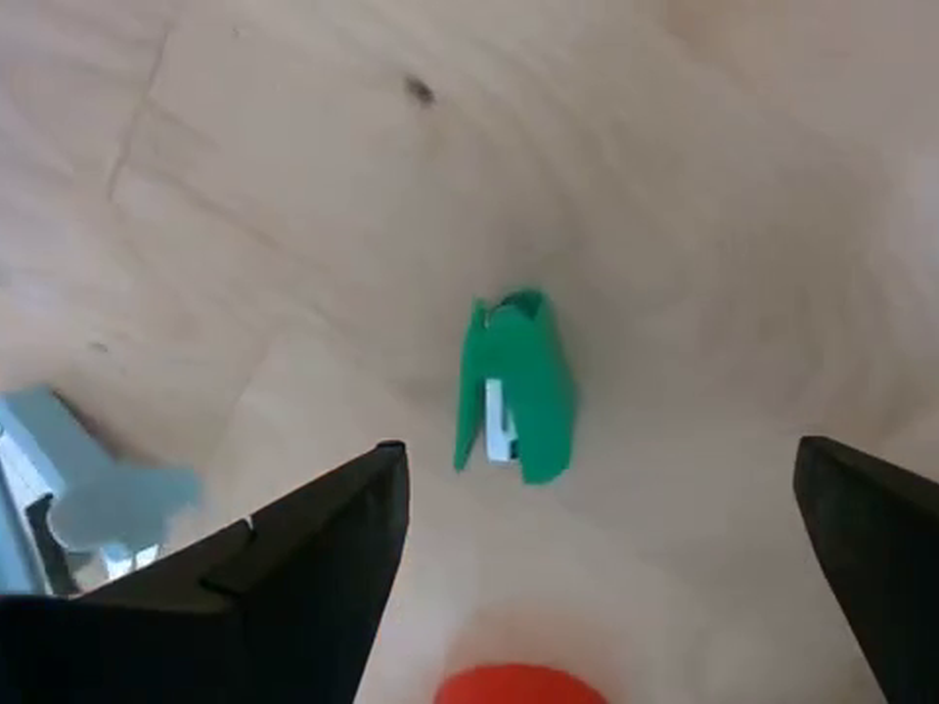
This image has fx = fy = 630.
Turning the image 90 degrees counterclockwise, in which half would the grey remover land, top or bottom?

bottom

Which way should the gripper drift, right or left, to bump into the grey remover?

left

